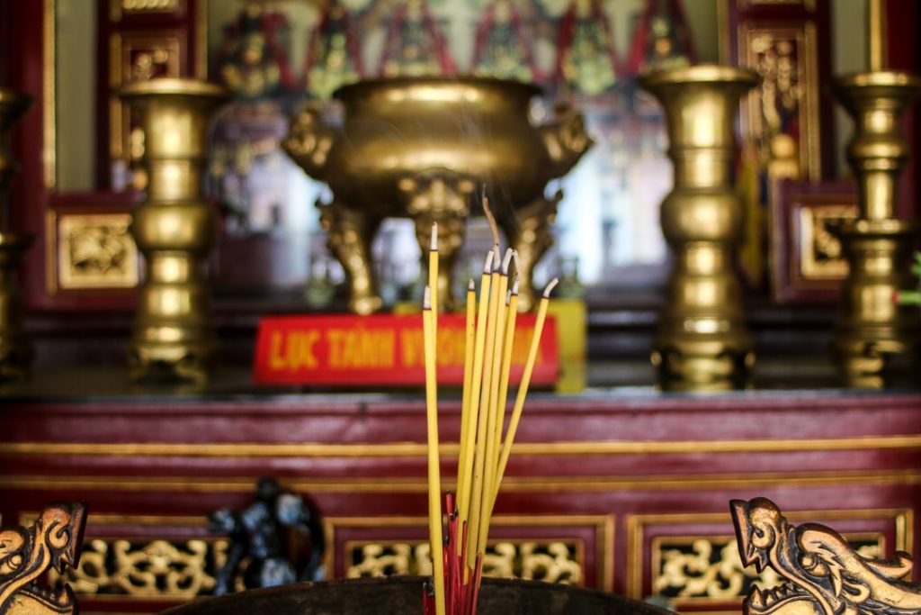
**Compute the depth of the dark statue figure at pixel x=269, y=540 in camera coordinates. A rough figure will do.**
About 190 cm.

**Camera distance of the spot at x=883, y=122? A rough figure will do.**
It's 218 cm away.

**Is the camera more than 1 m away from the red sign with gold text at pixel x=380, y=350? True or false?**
true

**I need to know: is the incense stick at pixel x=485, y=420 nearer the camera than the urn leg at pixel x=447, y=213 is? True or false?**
true

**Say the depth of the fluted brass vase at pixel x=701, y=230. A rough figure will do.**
208 cm, roughly.

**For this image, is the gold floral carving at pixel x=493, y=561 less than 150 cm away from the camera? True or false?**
false

